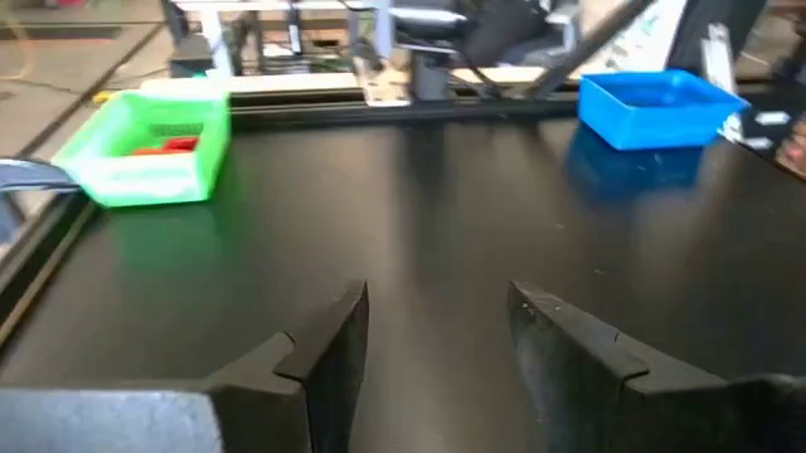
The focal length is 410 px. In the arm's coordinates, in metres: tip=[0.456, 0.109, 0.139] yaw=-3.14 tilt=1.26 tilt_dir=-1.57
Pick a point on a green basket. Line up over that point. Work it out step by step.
Green basket: pixel (127, 180)
Going straight down, the gripper lands: below the picture
Gap right in the picture: about -0.250 m
Gap up in the picture: about 0.223 m
Picture right, in the arm's axes = (cos(yaw), sin(yaw)) = (cos(-3.14), sin(-3.14)) = (-1.000, -0.002)
Picture up, in the arm's axes = (-sin(yaw), cos(yaw)) = (0.002, -1.000)
Move = gap right * picture right + gap up * picture up = -0.250 * (-1.000, -0.002) + 0.223 * (0.002, -1.000) = (0.250, -0.223) m
Target = tip + move = (0.456, 0.109) + (0.250, -0.223) = (0.706, -0.114) m
Distance to move = sqrt(0.250^2 + (-0.223)^2) = 0.335 m
Lined up already (within 0.02 m)? 0.335 >= 0.02, so no
